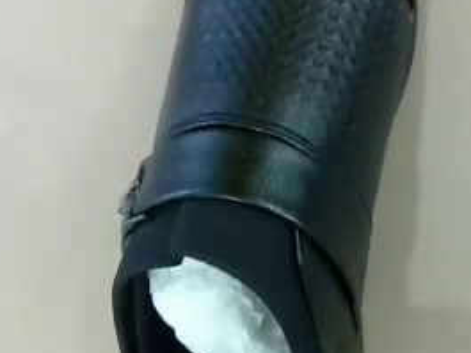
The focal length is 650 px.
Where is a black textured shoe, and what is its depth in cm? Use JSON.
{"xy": [258, 183], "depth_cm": 16.8}
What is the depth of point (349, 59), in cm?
18.3
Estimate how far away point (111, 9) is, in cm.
26.2
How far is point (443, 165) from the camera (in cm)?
23.3
